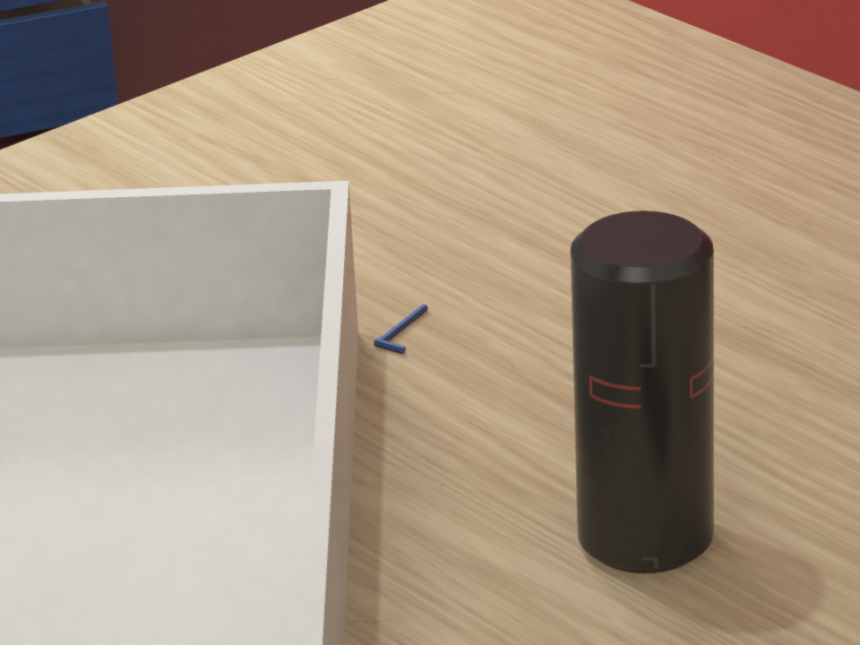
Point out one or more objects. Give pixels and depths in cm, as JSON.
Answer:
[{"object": "can", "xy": [643, 390], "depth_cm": 115.8}]

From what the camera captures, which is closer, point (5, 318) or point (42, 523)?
point (42, 523)

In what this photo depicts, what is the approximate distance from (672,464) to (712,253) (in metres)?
0.08

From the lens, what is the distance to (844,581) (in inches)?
46.93

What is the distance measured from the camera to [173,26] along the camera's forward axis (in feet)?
10.86

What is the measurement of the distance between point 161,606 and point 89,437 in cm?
13.3

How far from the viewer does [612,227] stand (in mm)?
1165

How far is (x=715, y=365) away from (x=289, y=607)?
0.25 m

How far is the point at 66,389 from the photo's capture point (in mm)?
1339

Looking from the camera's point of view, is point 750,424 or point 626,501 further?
point 750,424

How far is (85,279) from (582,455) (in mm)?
275

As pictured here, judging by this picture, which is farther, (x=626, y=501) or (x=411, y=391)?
(x=411, y=391)

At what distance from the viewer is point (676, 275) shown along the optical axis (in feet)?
3.73

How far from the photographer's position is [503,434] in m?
1.30

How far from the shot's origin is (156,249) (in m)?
1.35

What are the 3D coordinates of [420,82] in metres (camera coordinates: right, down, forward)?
(-0.005, -0.123, 1.601)

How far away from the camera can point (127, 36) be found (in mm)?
3292

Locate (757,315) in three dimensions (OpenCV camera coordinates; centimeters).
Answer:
(14.4, -0.3, 137.4)
